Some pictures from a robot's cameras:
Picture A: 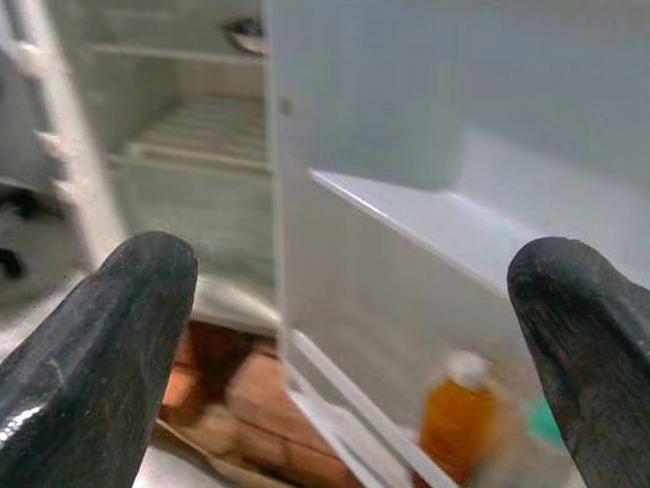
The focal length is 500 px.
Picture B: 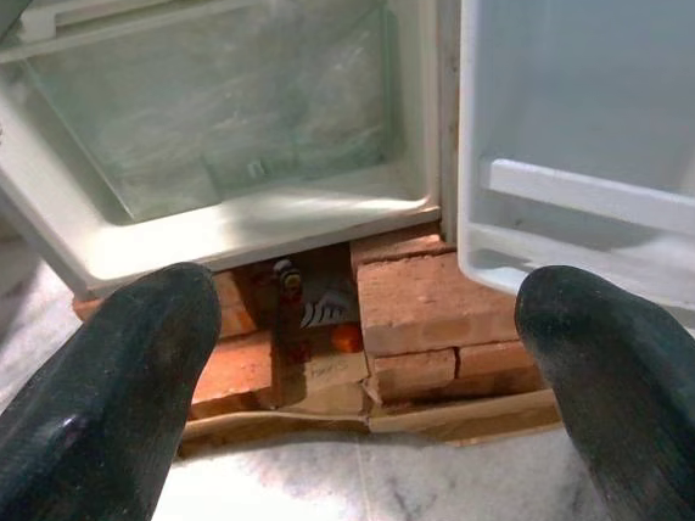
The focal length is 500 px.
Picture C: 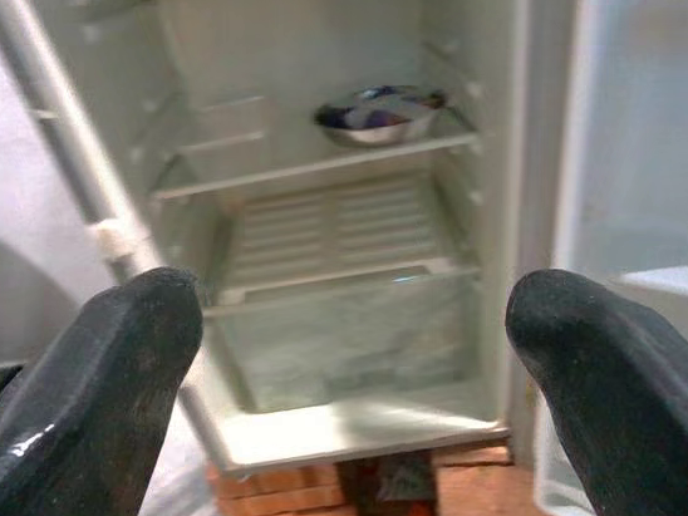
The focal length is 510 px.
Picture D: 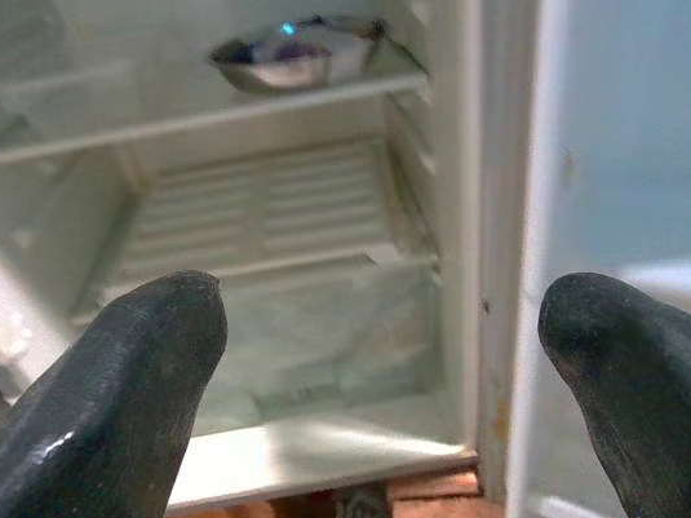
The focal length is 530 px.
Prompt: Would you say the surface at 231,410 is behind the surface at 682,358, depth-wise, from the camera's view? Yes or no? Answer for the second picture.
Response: Yes.

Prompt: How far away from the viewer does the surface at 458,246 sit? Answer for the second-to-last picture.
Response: Roughly 67.7 cm.

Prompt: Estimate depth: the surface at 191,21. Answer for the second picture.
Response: Roughly 45.3 cm.

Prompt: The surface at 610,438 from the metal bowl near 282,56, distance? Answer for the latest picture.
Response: Roughly 41.4 cm.

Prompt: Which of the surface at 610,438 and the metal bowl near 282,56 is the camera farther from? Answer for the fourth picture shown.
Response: The metal bowl near 282,56.

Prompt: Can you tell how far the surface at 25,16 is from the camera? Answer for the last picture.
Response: Roughly 53.8 cm.

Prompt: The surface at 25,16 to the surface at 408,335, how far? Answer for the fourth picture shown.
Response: Roughly 52.3 cm.

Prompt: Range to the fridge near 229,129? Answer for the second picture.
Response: Roughly 54.4 cm.

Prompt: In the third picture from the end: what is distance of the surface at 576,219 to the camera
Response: Roughly 35.1 cm.

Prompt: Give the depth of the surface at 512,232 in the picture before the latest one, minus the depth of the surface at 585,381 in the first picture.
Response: 45.2 cm.

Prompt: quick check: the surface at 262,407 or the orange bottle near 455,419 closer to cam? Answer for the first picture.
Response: The orange bottle near 455,419.

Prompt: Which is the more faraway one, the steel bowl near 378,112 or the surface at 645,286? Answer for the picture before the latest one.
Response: The steel bowl near 378,112.

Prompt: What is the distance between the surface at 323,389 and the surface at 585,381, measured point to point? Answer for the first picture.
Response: Roughly 49.7 cm.

